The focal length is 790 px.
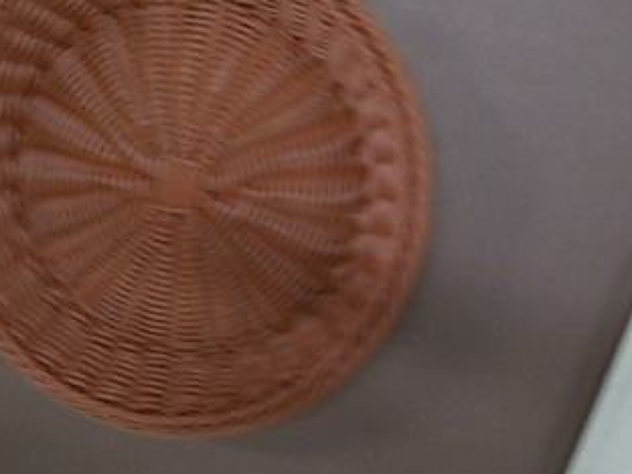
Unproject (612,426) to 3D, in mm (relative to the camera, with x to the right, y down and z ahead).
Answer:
(182, 117, 481)

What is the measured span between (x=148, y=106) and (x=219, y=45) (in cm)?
5.6

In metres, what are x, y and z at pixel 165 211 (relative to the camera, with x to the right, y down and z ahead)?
(-0.093, -0.015, 0.481)

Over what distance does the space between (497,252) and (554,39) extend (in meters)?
0.124

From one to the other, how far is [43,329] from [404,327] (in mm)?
225

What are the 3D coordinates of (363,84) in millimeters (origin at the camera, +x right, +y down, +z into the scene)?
(25, -82, 435)

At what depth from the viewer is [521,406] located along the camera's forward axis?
48.9 cm

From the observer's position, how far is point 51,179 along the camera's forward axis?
49.0 cm

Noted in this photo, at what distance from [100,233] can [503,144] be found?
0.821ft

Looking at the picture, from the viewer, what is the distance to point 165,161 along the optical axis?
1.562ft

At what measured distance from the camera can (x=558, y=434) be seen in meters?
0.488

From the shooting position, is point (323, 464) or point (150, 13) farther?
point (323, 464)

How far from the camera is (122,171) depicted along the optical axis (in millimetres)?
482

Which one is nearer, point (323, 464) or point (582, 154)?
point (582, 154)

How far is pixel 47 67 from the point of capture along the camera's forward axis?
1.565 ft

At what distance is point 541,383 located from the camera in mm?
485

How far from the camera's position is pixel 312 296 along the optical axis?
477 millimetres

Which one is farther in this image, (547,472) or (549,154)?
(547,472)

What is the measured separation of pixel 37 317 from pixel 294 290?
6.41 inches

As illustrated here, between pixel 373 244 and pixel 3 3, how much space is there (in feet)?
0.800

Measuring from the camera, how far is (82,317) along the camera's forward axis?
1.638ft
